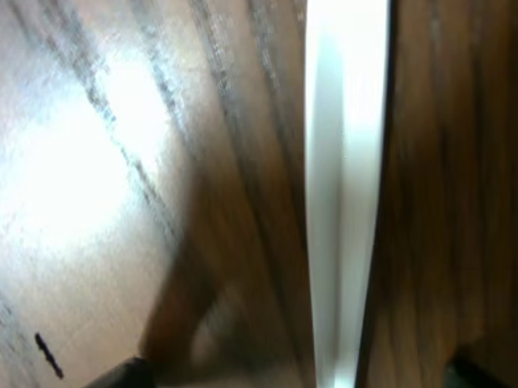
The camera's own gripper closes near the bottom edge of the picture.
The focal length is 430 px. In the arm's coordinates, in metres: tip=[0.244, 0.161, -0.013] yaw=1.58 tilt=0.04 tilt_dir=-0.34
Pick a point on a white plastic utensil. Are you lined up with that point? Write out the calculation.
White plastic utensil: pixel (347, 12)
Spot straight below the gripper: (288, 375)
Error right in the image ≈ 0.009 m
Error up in the image ≈ 0.073 m
Image right, in the arm's axes = (cos(yaw), sin(yaw)) = (cos(1.58), sin(1.58)) = (-0.009, 1.000)
Image up, in the arm's axes = (-sin(yaw), cos(yaw)) = (-1.000, -0.009)
Move = error right · image right + error up · image up = 0.009 · (-0.009, 1.000) + 0.073 · (-1.000, -0.009) = (-0.073, 0.008) m
Target = tip + move = (0.244, 0.161) + (-0.073, 0.008) = (0.171, 0.169) m
Length of the move = √((-0.073)² + 0.008²) = 0.073 m
Lined up (within 0.02 m)? 0.073 ≥ 0.02, so no
